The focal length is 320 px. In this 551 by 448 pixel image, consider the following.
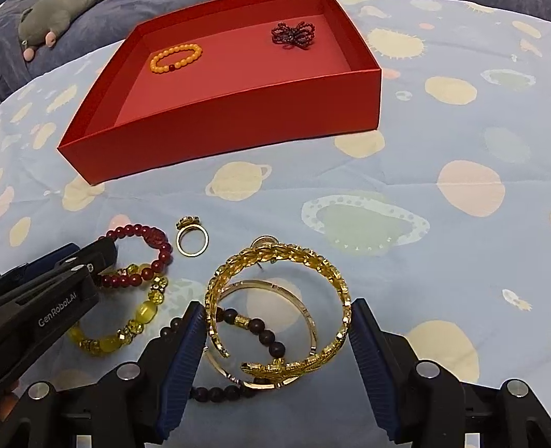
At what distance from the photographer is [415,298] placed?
149 mm

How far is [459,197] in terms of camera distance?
0.17m

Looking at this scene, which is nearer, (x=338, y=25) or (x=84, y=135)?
(x=84, y=135)

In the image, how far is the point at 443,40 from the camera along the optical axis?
27.4cm

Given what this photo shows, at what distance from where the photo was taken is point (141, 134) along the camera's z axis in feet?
0.67

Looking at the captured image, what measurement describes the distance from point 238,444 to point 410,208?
0.16 meters

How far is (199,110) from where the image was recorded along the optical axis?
192 millimetres

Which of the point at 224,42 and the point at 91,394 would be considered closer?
the point at 91,394

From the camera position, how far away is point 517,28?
11.25 inches

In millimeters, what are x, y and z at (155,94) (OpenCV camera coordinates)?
(-124, -135, 298)

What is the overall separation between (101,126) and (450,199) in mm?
294

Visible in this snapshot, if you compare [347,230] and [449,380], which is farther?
[347,230]

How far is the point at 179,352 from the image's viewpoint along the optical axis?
0.273ft

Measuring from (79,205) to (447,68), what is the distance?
0.35 metres

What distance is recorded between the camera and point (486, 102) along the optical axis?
0.701ft

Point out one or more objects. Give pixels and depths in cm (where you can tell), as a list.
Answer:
- gold chain bangle [307, 264]
- red tray [224, 144]: 21.9 cm
- dark red bead bracelet [149, 235]
- gold ring [191, 236]
- thin gold bangle [277, 295]

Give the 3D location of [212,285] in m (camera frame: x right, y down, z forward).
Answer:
(-0.026, 0.026, 0.130)

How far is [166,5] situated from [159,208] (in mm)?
835
